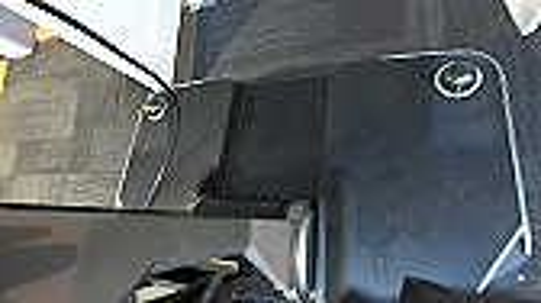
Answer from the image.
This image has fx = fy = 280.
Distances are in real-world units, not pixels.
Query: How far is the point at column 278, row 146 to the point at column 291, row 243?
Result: 222 millimetres
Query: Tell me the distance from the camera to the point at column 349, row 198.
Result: 397 millimetres
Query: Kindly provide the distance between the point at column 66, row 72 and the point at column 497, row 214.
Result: 1458 millimetres
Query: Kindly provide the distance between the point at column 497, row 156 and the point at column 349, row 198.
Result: 187 millimetres
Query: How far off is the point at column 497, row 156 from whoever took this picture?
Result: 347 millimetres
